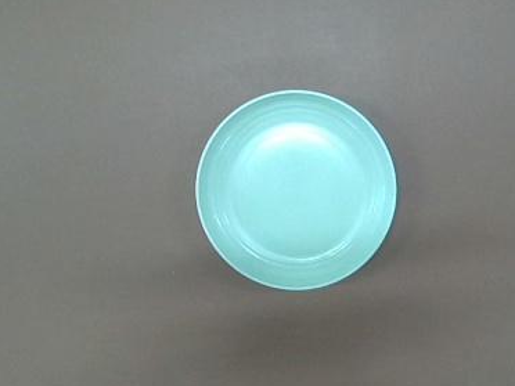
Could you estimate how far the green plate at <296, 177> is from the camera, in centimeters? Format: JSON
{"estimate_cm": 54.7}
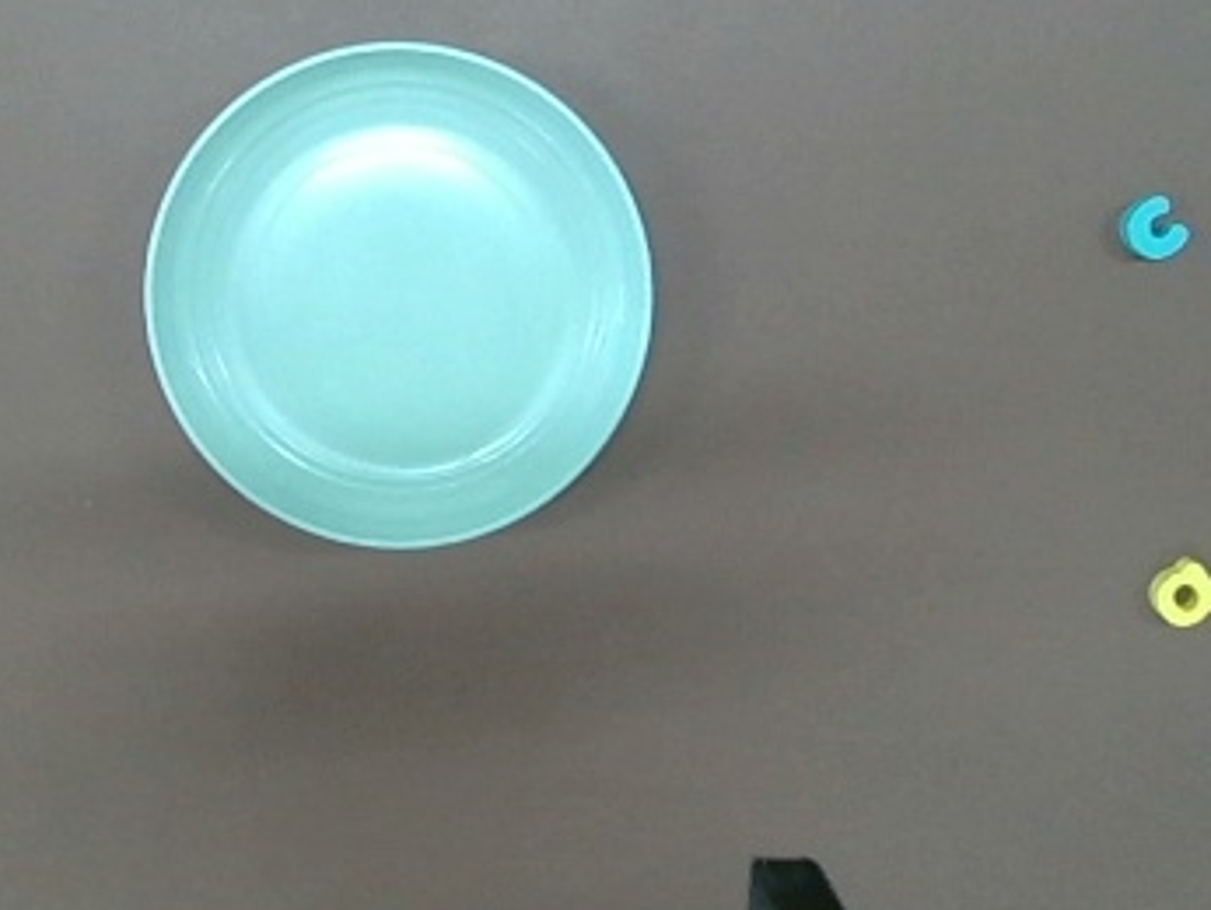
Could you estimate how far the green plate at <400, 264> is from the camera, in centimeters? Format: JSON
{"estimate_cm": 54.6}
